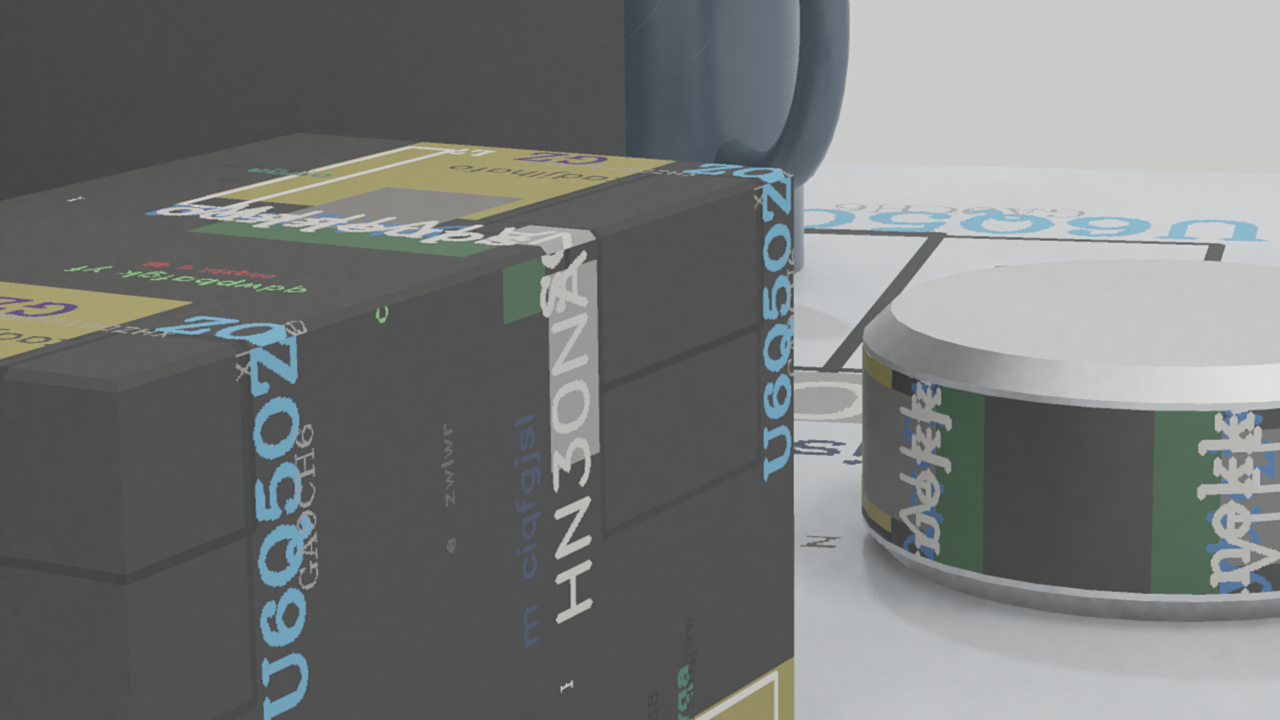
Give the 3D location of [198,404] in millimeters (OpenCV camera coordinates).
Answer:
(-36, 4, 265)

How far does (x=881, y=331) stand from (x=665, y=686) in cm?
12.6

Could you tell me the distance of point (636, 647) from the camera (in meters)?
0.335

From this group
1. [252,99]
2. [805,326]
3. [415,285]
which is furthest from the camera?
[805,326]

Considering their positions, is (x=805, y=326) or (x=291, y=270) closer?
(x=291, y=270)

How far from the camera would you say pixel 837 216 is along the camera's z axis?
0.743 meters

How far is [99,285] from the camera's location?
0.295 metres

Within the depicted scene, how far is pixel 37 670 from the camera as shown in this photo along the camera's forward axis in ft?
0.870

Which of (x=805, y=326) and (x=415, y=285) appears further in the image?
(x=805, y=326)

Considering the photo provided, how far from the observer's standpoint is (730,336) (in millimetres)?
347

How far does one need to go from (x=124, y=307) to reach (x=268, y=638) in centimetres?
3.3

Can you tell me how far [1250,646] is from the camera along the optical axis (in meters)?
0.420

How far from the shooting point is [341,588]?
0.286m

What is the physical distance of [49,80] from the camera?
1.404 feet

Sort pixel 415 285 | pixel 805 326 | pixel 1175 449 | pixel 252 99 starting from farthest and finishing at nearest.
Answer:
pixel 805 326 > pixel 252 99 > pixel 1175 449 > pixel 415 285

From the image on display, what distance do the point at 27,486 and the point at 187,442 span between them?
1.3 centimetres

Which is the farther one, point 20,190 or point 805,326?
point 805,326

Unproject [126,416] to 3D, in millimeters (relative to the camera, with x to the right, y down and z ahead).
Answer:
(-41, 5, 256)

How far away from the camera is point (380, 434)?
28.9 cm

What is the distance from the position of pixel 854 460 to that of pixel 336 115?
10.0 centimetres

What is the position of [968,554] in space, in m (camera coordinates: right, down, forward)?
(0.045, 0.026, 0.437)

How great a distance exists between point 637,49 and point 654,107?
12 mm

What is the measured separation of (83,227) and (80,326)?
5.0 centimetres
